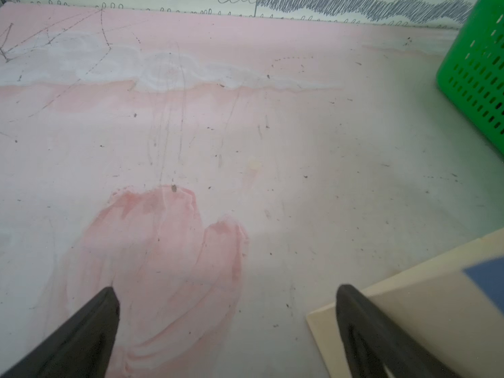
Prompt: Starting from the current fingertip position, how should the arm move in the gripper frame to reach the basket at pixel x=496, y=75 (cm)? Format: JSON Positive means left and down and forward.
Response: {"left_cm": -23.9, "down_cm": -6.7, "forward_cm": 15.2}

